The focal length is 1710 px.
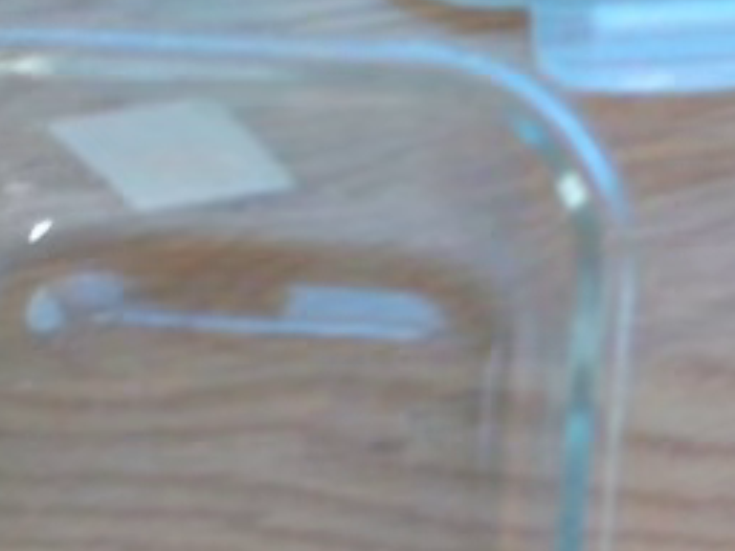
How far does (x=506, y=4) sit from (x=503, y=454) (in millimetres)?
82

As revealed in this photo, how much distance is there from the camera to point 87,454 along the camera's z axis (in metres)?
0.300

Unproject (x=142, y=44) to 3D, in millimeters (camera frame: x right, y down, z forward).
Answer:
(-40, -41, 307)

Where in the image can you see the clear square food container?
(165, 500)

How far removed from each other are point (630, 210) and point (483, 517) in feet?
0.199

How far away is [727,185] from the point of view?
30.6 cm

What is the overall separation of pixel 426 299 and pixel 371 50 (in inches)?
1.82

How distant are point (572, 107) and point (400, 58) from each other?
0.033 metres

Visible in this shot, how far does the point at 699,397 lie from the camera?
29.8 centimetres

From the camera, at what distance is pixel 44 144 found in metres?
0.313

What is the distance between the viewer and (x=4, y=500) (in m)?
0.299

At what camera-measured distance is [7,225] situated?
0.311m

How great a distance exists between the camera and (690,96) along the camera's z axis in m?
0.310

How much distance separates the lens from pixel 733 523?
11.50 inches

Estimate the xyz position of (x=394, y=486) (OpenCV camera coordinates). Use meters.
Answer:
(0.005, 0.037, 0.296)
